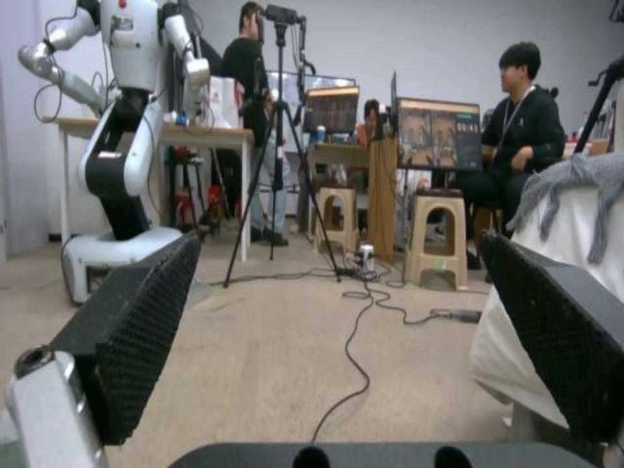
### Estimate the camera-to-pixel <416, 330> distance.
Maybe 1.33 m.

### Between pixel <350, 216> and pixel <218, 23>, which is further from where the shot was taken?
The more distant is pixel <218, 23>.

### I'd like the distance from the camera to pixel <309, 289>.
Approximately 1.71 m.

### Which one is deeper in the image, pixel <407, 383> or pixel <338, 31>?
Pixel <338, 31> is further.

